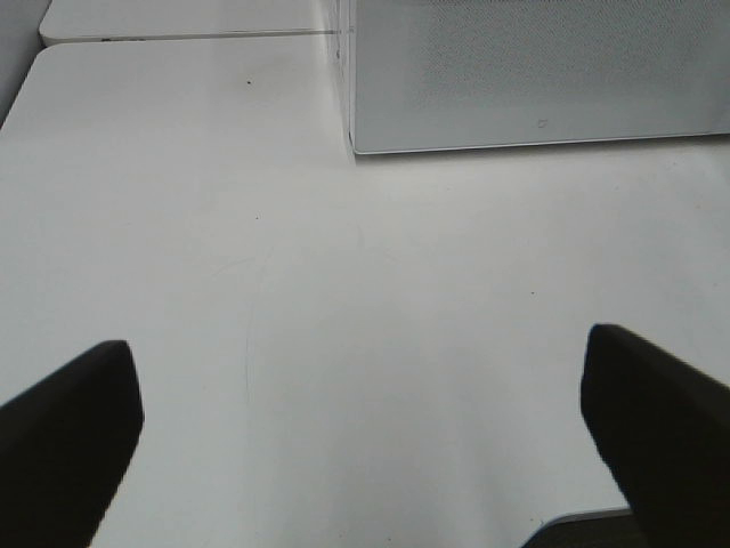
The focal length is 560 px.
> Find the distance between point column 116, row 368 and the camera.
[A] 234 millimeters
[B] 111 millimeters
[B]
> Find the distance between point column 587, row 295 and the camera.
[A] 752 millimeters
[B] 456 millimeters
[B]
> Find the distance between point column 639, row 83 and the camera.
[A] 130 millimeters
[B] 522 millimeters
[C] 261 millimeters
[B]
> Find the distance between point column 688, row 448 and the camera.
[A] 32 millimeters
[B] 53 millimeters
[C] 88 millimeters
[C]
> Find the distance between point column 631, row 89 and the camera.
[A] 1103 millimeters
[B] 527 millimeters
[B]
